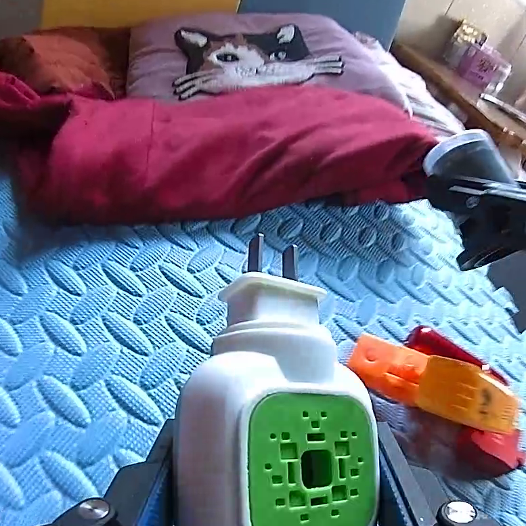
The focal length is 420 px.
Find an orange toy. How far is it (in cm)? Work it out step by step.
Position in the image: (441, 382)
Edges: (427, 411), (445, 357)
Apparent span = √((445 − 427)² + (411 − 357)²) = 57 px
Real span ≈ 2.6 cm
Distance = focal length × real span ÷ apparent span = 420 × 2.6 ÷ 57 = 19.2 cm
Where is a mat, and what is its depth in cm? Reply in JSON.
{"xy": [76, 335], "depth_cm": 18.3}
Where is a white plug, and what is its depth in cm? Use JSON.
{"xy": [275, 443], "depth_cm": 8.3}
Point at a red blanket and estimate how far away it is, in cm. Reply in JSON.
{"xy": [225, 152], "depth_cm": 25.7}
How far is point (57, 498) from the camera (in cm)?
13.8
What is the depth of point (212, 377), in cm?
9.0
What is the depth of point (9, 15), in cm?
50.0
